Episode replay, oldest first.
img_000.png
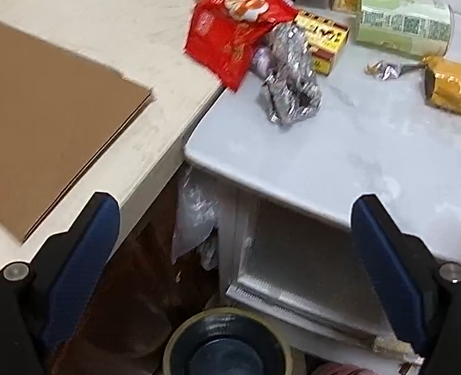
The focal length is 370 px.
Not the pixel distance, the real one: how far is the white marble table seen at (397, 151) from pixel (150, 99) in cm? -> Around 22.6 centimeters
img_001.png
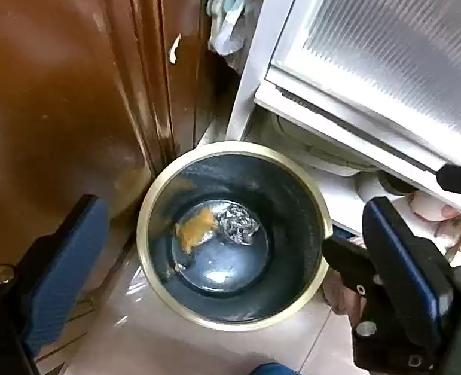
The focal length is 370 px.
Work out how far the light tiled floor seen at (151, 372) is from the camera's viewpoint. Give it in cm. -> Around 64.4 centimeters
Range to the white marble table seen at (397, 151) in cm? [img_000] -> Around 29.6 centimeters
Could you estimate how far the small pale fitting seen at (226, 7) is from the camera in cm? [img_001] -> Around 28.0 centimeters
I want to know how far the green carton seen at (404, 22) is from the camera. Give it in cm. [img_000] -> Around 33.1 centimeters
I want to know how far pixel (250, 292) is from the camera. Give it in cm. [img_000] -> Around 57.7 centimeters
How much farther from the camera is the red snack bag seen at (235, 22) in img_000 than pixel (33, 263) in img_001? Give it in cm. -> 22.7 centimeters
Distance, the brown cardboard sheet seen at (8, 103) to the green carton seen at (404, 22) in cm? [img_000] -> Around 41.6 centimeters
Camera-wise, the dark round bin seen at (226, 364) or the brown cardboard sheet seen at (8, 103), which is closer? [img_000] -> The brown cardboard sheet
